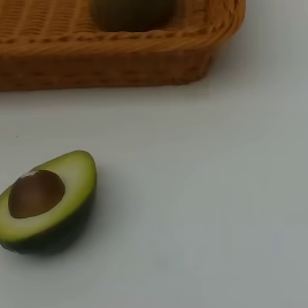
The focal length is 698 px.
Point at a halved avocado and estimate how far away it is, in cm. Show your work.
Position in the image: (43, 200)
Opposite edges: (2, 246), (95, 166)
Span in the image = sqrt((95 - 2)^2 + (246 - 166)^2) = 123 px
Physical span ≈ 7.8 cm
Depth = focal length * physical span / span in the image = 698 * 7.8 / 123 = 44.3 cm
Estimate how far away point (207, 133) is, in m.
0.522
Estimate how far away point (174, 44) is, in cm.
49.4
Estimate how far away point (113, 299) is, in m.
0.432
